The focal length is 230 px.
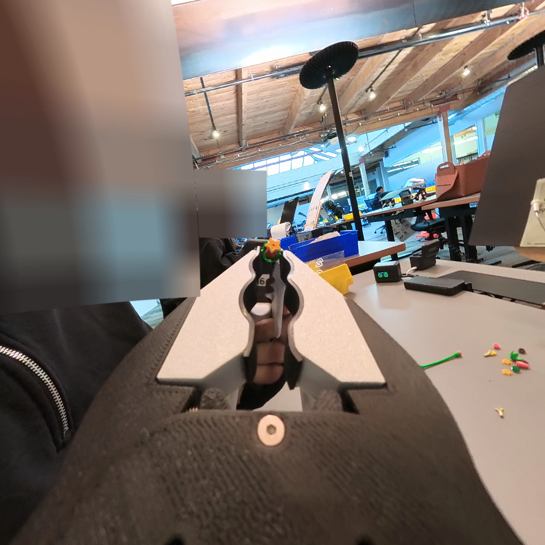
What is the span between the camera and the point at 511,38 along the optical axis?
14.908 feet

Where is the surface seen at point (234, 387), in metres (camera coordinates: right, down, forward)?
(-0.012, 0.036, 0.072)

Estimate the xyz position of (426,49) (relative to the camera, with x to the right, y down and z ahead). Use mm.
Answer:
(2896, -4193, 4300)

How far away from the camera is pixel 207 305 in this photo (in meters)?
0.089

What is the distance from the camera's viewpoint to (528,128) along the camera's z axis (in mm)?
370

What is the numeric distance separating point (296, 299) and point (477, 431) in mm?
311

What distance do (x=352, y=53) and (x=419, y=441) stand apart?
2.114 metres

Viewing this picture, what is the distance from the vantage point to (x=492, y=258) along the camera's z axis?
96.83 inches

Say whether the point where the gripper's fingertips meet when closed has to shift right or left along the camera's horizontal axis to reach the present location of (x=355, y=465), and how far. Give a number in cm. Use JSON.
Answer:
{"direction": "right", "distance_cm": 1.6}

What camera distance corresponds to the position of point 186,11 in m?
1.899

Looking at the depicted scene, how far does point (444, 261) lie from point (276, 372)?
82.9 cm

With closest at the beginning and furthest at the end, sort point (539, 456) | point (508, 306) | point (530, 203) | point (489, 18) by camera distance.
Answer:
point (539, 456)
point (530, 203)
point (508, 306)
point (489, 18)

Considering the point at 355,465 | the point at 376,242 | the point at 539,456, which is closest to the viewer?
the point at 355,465

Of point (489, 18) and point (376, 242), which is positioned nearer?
point (376, 242)

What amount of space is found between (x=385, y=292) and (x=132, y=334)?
2.139 ft

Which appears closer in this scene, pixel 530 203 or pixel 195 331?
pixel 195 331

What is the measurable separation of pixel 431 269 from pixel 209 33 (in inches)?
102.19

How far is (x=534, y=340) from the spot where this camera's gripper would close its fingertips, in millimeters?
468

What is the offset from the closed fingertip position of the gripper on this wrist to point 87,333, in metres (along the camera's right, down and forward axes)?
(-0.199, 0.080, 0.093)

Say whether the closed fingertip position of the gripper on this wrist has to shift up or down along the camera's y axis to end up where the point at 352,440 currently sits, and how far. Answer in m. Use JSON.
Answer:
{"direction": "down", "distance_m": 0.050}

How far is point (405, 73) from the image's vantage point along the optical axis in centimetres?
485.9

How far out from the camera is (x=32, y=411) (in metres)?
0.175

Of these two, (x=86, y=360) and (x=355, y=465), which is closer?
(x=355, y=465)

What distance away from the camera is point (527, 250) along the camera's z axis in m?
0.351

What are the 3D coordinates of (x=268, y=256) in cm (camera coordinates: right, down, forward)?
(-0.2, -1.0, 14.6)

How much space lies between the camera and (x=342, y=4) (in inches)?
80.62

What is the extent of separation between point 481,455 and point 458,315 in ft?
1.020
